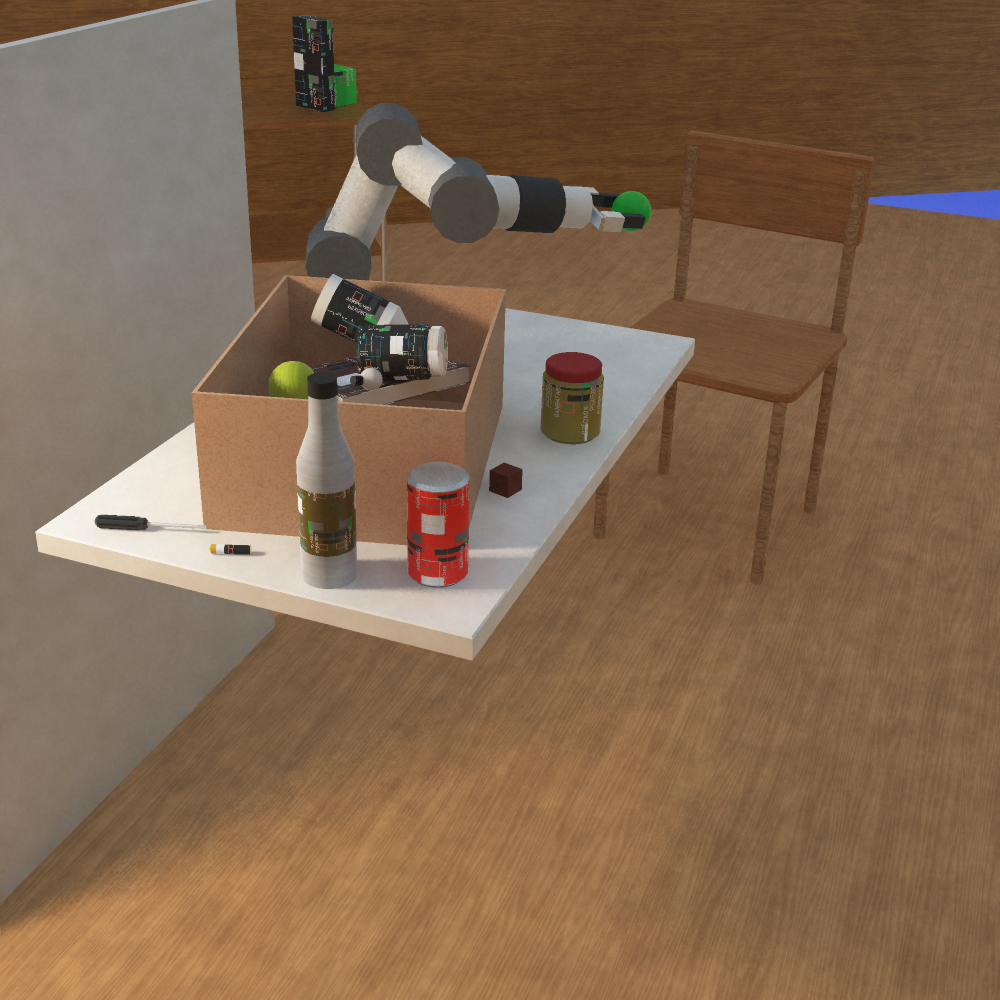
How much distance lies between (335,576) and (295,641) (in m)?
1.299

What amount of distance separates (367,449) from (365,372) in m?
0.156

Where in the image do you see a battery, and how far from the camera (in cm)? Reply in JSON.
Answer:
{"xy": [230, 549], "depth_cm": 148.5}

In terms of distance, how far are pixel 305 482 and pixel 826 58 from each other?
15.226 feet

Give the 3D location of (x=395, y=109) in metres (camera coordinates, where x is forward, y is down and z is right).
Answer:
(1.830, -0.532, -0.142)

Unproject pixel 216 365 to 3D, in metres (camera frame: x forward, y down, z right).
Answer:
(1.528, -0.153, -0.323)

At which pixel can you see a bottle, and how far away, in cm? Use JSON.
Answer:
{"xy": [352, 309], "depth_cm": 171.5}

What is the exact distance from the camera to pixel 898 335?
4294 mm

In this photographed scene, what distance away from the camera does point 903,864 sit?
217.5 centimetres

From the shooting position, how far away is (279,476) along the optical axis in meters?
1.496

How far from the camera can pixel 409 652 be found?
2665mm

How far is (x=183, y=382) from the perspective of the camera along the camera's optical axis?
2241mm

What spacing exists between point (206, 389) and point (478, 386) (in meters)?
0.306

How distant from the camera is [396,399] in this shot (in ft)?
5.370

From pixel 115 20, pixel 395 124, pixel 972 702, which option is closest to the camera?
pixel 395 124

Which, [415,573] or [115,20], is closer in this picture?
[415,573]

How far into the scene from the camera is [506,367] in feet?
6.520

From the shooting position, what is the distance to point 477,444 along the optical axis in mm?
1580

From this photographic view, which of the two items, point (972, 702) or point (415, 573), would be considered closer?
point (415, 573)
